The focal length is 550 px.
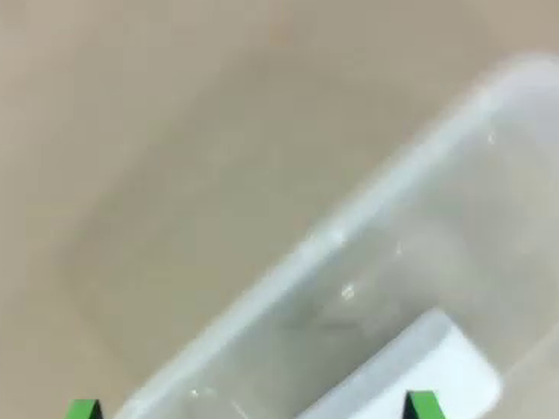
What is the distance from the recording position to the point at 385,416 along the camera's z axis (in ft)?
0.935

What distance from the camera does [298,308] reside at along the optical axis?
36.7cm

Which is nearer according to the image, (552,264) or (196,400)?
(552,264)

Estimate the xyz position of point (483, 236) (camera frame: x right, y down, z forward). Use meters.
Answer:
(0.134, 0.016, 0.346)

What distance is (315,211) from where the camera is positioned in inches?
13.96

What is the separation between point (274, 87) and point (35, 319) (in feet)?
0.790

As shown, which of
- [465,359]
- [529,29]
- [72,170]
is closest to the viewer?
[465,359]

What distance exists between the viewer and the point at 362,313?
363mm

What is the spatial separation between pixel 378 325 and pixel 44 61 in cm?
29.8

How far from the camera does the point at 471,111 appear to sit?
24.1cm

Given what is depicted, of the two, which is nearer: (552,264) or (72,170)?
(552,264)

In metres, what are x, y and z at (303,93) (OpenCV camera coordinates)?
(0.015, -0.074, 0.349)

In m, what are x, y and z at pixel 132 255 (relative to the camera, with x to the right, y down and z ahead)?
(-0.100, 0.031, 0.369)

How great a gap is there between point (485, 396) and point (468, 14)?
0.776 feet

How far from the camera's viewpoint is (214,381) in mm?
371

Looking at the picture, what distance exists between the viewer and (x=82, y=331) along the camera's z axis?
1.237 feet

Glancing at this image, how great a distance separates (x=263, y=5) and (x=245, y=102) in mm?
66

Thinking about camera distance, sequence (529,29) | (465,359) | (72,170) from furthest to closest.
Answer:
(72,170), (529,29), (465,359)

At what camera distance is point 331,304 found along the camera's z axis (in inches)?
14.34

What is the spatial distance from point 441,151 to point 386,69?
4.59 inches

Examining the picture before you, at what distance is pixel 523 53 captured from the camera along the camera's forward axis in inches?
13.10

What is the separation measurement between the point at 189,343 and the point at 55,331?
4.10 inches
